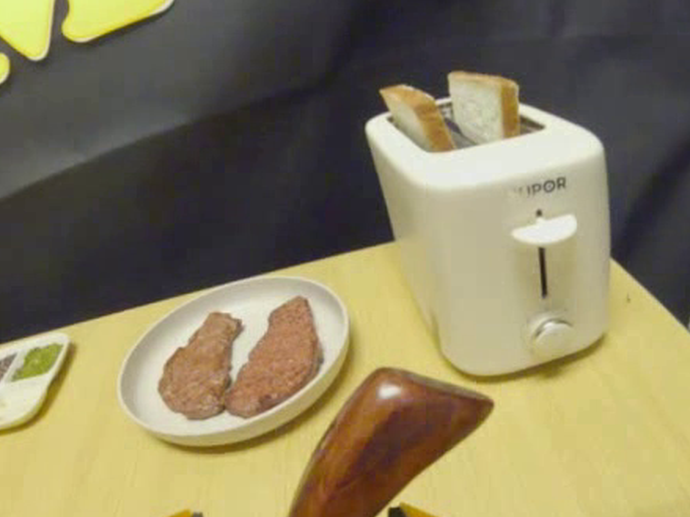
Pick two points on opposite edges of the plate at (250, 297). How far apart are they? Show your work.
True size ~ 20.1 cm
Opposite edges: (121, 403), (347, 322)
Size in the image = sqrt((347 - 121)**2 + (403 - 322)**2) = 240 px
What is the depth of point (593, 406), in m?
0.267
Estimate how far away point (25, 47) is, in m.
0.514
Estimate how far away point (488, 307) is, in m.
0.278
